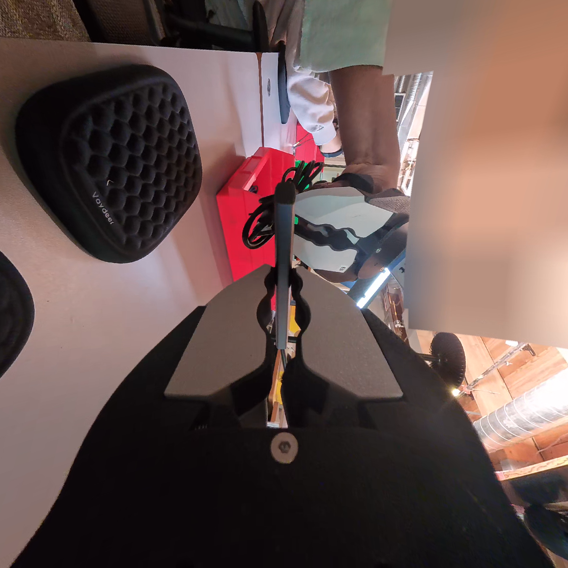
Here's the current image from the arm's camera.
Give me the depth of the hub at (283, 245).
Approximately 4.4 in.
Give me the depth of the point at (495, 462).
Approximately 104.8 in.
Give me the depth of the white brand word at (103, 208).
Approximately 6.6 in.
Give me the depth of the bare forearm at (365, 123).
Approximately 9.3 in.
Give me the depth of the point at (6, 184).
Approximately 5.1 in.
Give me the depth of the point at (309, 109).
Approximately 28.6 in.
